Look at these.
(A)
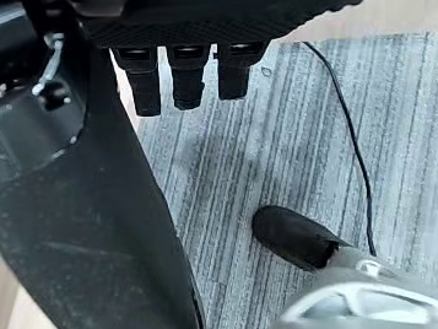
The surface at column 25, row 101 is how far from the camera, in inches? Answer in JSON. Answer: {"answer_in": 2.1}
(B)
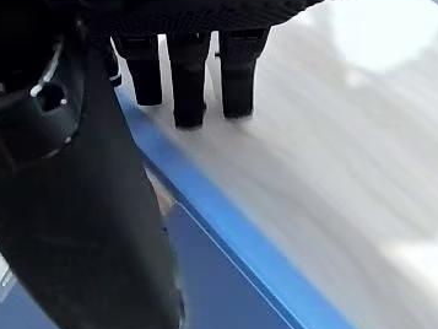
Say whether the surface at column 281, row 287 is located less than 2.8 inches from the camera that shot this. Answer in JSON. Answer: {"answer": false}
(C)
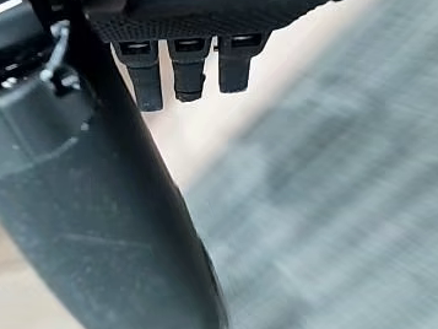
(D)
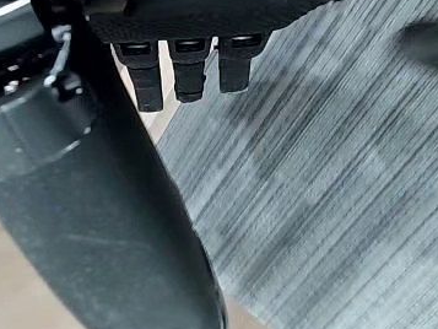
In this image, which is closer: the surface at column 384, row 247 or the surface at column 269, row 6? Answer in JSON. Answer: {"answer": "surface at column 269, row 6"}
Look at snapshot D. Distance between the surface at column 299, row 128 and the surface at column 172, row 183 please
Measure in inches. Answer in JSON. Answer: {"answer_in": 22.2}
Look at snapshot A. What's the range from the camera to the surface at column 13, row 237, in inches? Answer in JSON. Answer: {"answer_in": 2.6}
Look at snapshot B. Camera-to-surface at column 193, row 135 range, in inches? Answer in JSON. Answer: {"answer_in": 7.0}
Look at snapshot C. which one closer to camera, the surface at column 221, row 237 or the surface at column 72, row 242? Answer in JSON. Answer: {"answer": "surface at column 72, row 242"}
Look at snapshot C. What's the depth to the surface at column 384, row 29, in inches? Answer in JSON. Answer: {"answer_in": 23.3}
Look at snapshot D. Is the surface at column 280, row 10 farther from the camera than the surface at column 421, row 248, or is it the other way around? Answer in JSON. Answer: {"answer": "surface at column 421, row 248"}
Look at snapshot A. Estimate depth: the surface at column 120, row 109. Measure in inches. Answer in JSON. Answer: {"answer_in": 2.9}
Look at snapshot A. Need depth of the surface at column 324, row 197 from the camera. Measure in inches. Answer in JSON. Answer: {"answer_in": 22.6}
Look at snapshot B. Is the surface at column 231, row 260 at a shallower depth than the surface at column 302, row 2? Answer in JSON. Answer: {"answer": false}
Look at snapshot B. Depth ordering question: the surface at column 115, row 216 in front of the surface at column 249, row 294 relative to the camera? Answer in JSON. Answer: {"answer": true}
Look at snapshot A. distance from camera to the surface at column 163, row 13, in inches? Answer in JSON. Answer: {"answer_in": 2.4}
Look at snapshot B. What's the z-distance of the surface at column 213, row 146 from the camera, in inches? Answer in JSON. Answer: {"answer_in": 6.9}
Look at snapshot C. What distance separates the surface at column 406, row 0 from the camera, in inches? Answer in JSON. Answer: {"answer_in": 23.0}
